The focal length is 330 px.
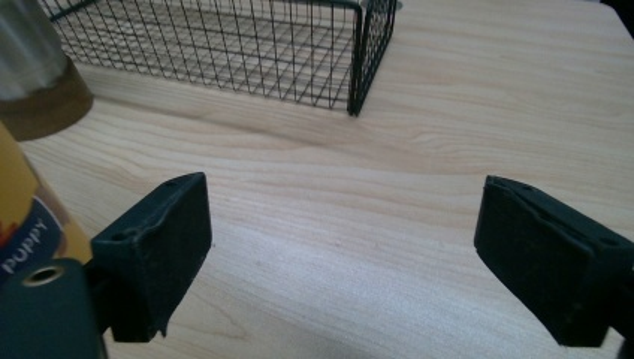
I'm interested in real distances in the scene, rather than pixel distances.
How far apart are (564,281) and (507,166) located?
6.23 inches

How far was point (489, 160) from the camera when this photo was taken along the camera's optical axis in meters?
0.21

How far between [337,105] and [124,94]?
171 millimetres

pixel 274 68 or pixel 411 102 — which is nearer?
pixel 411 102

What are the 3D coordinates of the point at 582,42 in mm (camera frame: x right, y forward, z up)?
(255, 310, 131)

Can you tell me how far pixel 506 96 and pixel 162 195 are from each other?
0.868ft

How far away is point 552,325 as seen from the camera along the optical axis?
0.217 feet

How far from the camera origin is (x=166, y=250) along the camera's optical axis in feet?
0.23

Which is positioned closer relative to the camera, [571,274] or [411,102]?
[571,274]

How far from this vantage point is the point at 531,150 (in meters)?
0.21

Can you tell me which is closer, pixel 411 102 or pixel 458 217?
pixel 458 217

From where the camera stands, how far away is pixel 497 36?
32.2 cm

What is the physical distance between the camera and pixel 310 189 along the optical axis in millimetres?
192

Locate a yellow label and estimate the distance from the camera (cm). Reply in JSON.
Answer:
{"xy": [23, 217], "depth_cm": 10.2}

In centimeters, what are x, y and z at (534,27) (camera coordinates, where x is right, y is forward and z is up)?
(22.7, 33.5, 15.8)

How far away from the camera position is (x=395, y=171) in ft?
0.66

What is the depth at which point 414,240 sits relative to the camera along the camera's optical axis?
16.8 centimetres

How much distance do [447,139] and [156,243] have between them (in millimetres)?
200
